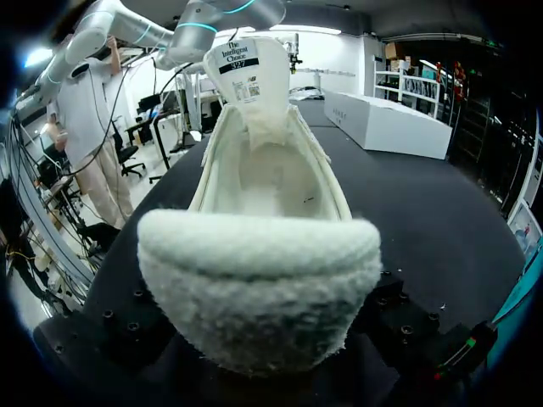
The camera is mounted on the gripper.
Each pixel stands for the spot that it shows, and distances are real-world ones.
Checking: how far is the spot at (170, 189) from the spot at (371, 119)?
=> Approximately 1.3 ft
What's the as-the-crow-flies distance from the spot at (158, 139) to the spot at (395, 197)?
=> Approximately 6.6 ft
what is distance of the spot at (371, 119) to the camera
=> Approximately 1.0 ft
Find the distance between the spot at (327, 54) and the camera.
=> Approximately 10.2 ft
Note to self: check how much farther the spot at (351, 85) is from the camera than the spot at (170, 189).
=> Approximately 10.7 ft
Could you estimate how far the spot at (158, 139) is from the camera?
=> Approximately 5.0 ft
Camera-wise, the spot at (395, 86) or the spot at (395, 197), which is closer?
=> The spot at (395, 197)
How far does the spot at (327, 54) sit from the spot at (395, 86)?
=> Approximately 5.9 ft
